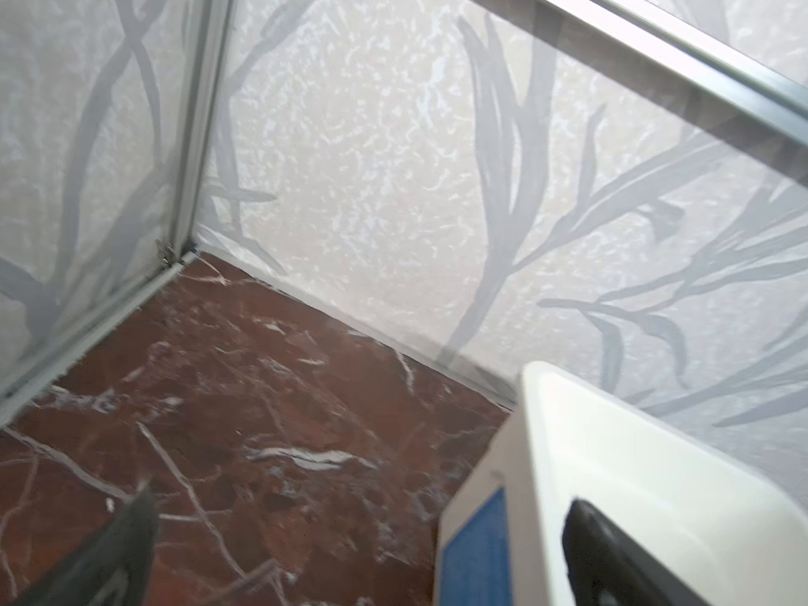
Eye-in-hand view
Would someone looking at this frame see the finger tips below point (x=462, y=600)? no
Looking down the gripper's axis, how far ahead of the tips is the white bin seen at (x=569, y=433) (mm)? 184
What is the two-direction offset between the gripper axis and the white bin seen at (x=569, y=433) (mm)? right 171 / down 157
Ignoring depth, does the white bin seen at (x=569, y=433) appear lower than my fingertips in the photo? no
